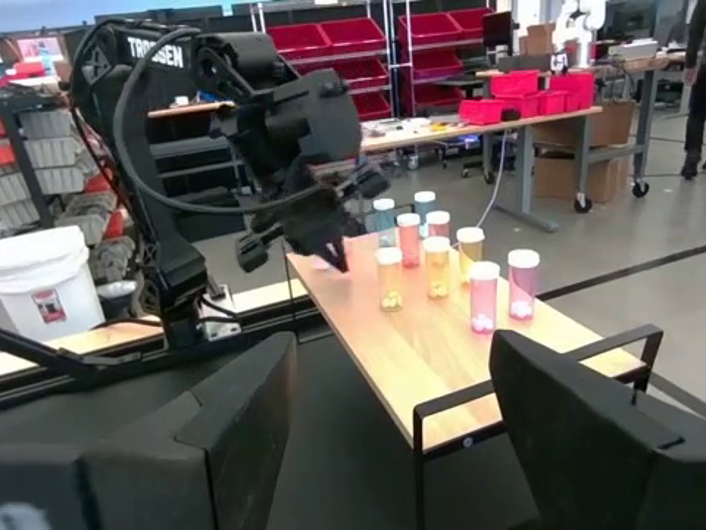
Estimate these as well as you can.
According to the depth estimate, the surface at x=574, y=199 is 3.4 metres from the camera.
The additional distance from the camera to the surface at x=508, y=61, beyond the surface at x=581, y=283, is 0.7 metres.
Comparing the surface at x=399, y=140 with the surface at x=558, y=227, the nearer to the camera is the surface at x=399, y=140.
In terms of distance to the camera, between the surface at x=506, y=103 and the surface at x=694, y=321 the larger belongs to the surface at x=506, y=103.
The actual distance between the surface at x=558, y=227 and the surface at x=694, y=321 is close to 1.2 metres.
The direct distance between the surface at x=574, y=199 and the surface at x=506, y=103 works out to 1.1 metres.
